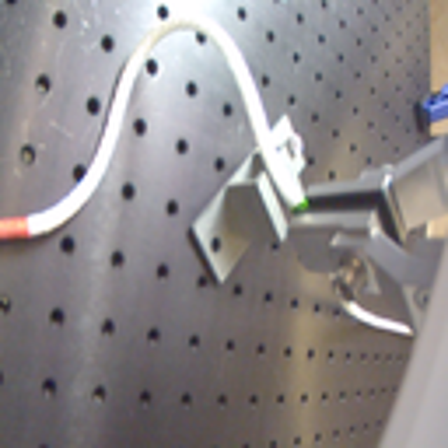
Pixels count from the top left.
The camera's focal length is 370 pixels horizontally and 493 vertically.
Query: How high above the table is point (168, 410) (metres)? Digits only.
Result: 0.000
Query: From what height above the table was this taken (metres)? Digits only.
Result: 0.166
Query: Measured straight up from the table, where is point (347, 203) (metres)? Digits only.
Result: 0.089
